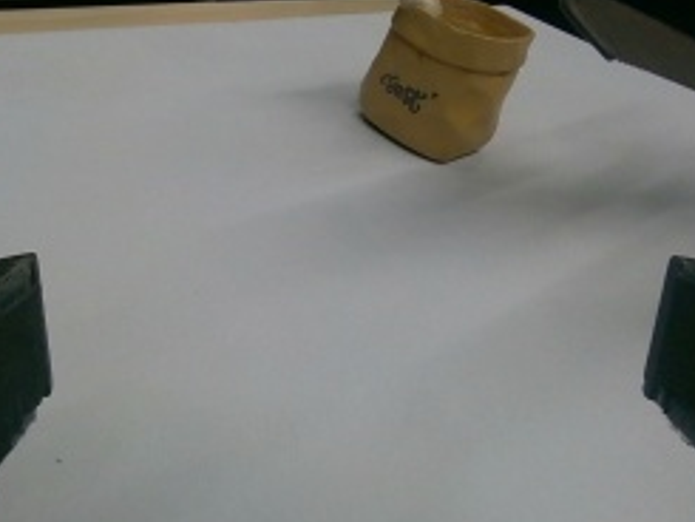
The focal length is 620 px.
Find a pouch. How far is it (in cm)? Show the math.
Position in the image: (449, 60)
Endpoints: (381, 46), (503, 102)
Size in the image = √((503 − 381)² + (102 − 46)²) = 134 px
Actual size ≈ 7.6 cm
Distance from the camera = focal length × actual size / size in the image = 620 × 7.6 / 134 = 35.2 cm
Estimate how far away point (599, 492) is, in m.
0.20
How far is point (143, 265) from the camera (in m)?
0.24
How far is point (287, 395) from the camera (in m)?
0.21
